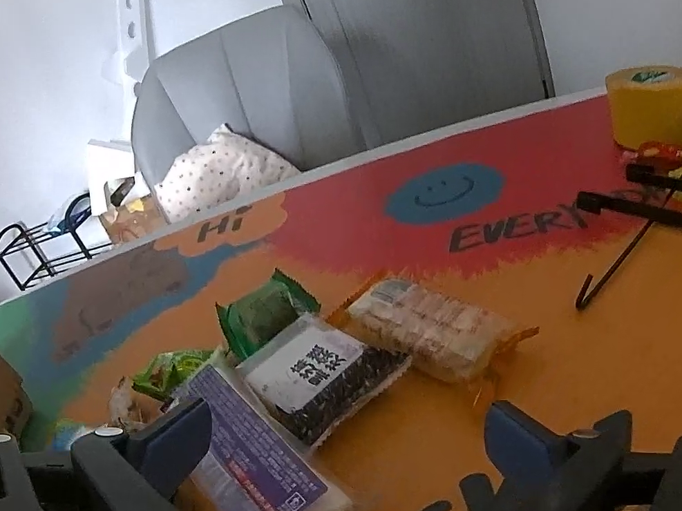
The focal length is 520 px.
- If the photo were rotated 180 degrees, which side of the purple packet at (260,447) would the cracker packet at (433,331) be on, left or right?
= left
- Would a student be correct in claiming the camera is closer to the yellow tape roll than to the purple packet at (260,447)?
= no
- To bring the cracker packet at (433,331) into the middle of the view after focusing on the yellow tape roll, should I tell the operator to pan left or right?
= left
- To separate the yellow tape roll from the purple packet at (260,447) by inserting the gripper between them, on which side of the purple packet at (260,447) does it enter in the image, left or right?
= right
- If you crop this photo a little at a time from the top edge, which of the yellow tape roll or the purple packet at (260,447) gets cut off first?
= the yellow tape roll
- If the camera fired its flash, would the purple packet at (260,447) catch more of that light than the yellow tape roll?
= yes
